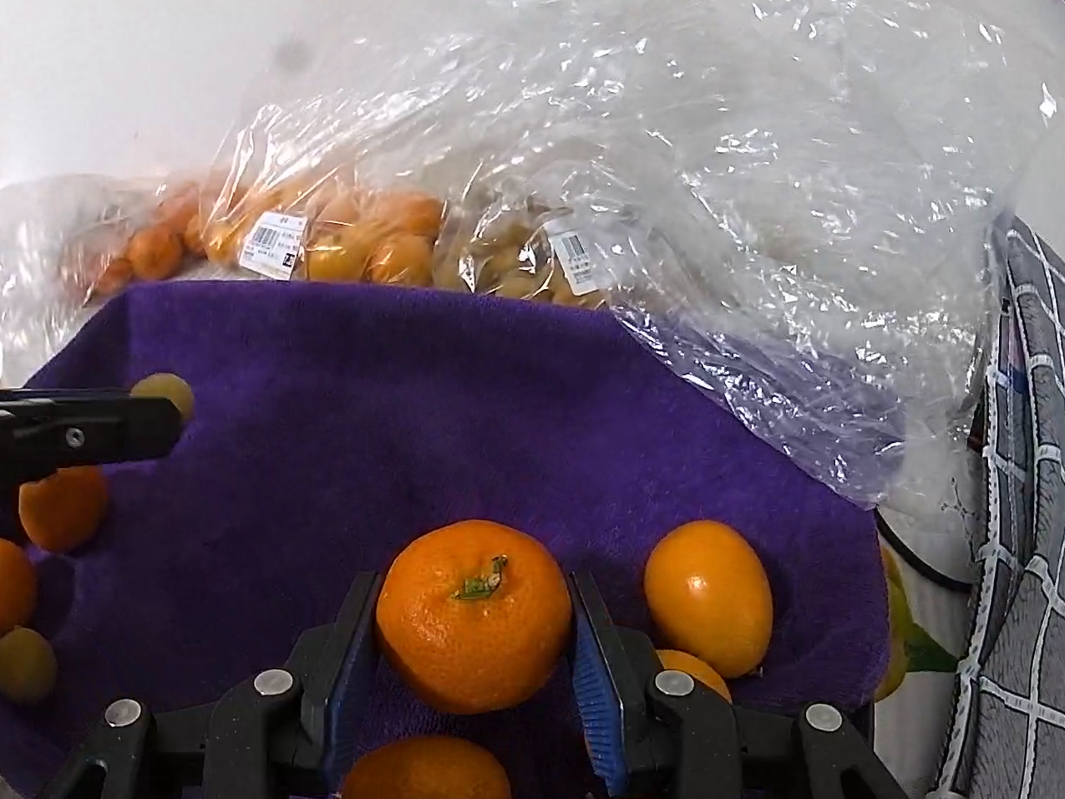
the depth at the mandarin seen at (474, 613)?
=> The depth is 3.7 inches.
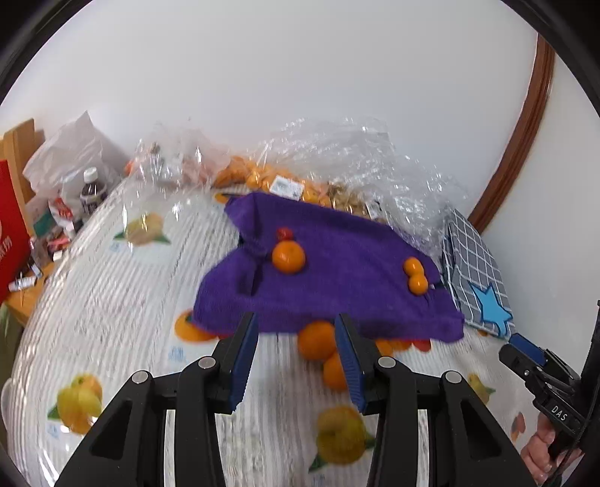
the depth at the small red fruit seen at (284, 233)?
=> The depth is 12.6 inches.
